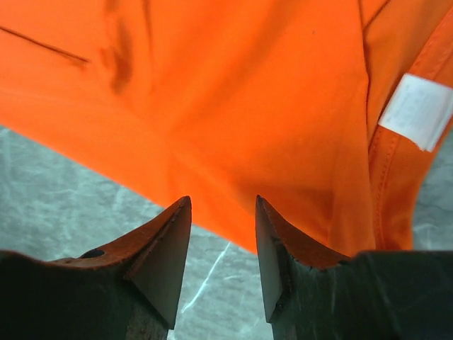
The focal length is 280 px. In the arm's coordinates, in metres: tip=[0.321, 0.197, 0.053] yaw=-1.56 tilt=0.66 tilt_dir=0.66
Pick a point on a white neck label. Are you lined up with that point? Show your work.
White neck label: pixel (417, 113)
Spot straight below the gripper: (249, 177)
Gap right in the image ≈ 0.085 m
Gap up in the image ≈ 0.048 m
Image right, in the arm's axes = (cos(yaw), sin(yaw)) = (cos(-1.56), sin(-1.56)) = (0.011, -1.000)
Image up, in the arm's axes = (-sin(yaw), cos(yaw)) = (1.000, 0.011)
Move = gap right · image right + gap up · image up = 0.085 · (0.011, -1.000) + 0.048 · (1.000, 0.011) = (0.049, -0.084) m
Goal = tip + move = (0.321, 0.197) + (0.049, -0.084) = (0.370, 0.113) m
Length of the move = √(0.049² + (-0.084)²) = 0.097 m
Lined up (within 0.02 m)? 0.097 ≥ 0.02, so no
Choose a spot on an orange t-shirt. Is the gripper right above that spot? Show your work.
Orange t-shirt: pixel (222, 103)
Spot straight below the gripper: (249, 177)
Gap right in the image ≈ -0.020 m
Gap up in the image ≈ 0.046 m
Image right, in the arm's axes = (cos(yaw), sin(yaw)) = (cos(-1.56), sin(-1.56)) = (0.011, -1.000)
Image up, in the arm's axes = (-sin(yaw), cos(yaw)) = (1.000, 0.011)
Move = gap right · image right + gap up · image up = -0.020 · (0.011, -1.000) + 0.046 · (1.000, 0.011) = (0.046, 0.021) m
Goal = tip + move = (0.321, 0.197) + (0.046, 0.021) = (0.367, 0.218) m
Length of the move = √(0.046² + 0.021²) = 0.051 m
Lined up (within 0.02 m)? 0.051 ≥ 0.02, so no
